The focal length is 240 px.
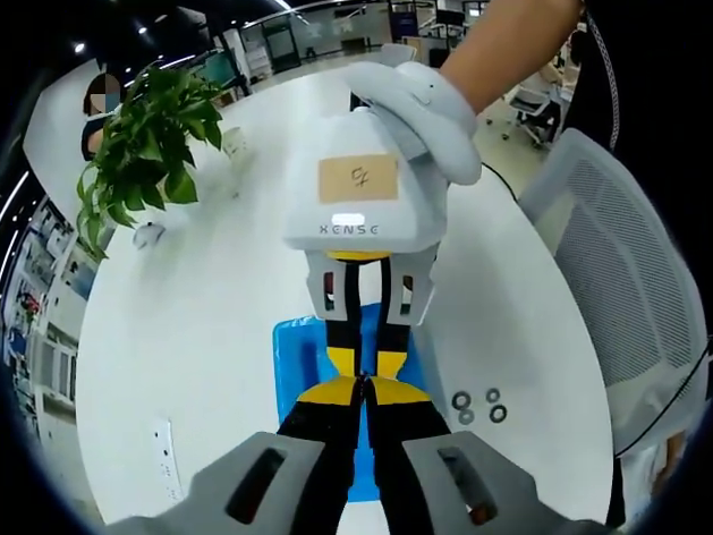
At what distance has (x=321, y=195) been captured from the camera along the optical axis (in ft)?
0.244

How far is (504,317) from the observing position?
22.4 cm

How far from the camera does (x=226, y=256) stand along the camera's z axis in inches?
13.50

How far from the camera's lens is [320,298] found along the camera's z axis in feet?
0.521

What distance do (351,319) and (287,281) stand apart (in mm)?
162

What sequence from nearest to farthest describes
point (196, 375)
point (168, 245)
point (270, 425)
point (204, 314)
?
1. point (270, 425)
2. point (196, 375)
3. point (204, 314)
4. point (168, 245)

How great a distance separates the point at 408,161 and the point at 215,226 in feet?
1.411

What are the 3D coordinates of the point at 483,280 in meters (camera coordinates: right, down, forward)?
(0.148, 0.015, 0.252)

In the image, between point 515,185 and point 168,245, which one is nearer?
point 168,245

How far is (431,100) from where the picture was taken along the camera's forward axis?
2.22 inches

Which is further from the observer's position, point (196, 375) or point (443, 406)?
point (196, 375)

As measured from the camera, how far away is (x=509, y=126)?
173.2 cm

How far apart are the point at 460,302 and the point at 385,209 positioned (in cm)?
21.0

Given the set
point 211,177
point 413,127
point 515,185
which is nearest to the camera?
point 413,127

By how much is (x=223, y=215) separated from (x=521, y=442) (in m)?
0.565

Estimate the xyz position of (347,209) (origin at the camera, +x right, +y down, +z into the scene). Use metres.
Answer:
(-0.003, -0.018, 0.073)

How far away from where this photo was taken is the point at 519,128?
1.706 m

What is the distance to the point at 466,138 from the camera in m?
0.062

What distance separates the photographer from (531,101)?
1198mm

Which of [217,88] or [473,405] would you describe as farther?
[217,88]

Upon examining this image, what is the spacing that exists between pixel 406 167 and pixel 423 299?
0.094 m

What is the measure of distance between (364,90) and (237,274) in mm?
317

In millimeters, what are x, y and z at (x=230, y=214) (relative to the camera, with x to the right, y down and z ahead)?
(-238, -100, 401)
